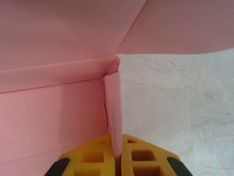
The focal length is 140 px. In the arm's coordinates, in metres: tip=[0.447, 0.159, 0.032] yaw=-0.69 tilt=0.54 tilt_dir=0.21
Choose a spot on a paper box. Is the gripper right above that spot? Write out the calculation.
Paper box: pixel (114, 106)
Spot straight below the gripper: (110, 134)
Gap right in the image ≈ -0.007 m (measured in the arm's xy plane; from this camera angle, the point appears right of the landing spot)
Gap up in the image ≈ 0.028 m
Image right, in the arm's axes = (cos(yaw), sin(yaw)) = (cos(-0.69), sin(-0.69)) = (0.771, -0.637)
Image up, in the arm's axes = (-sin(yaw), cos(yaw)) = (0.637, 0.771)
Move = gap right × image right + gap up × image up = -0.007 × (0.771, -0.637) + 0.028 × (0.637, 0.771) = (0.012, 0.026) m
Target = tip + move = (0.447, 0.159) + (0.012, 0.026) = (0.459, 0.185) m
Length of the move = √(0.012² + 0.026²) = 0.029 m
Lined up (within 0.02 m)? 0.029 ≥ 0.02, so no
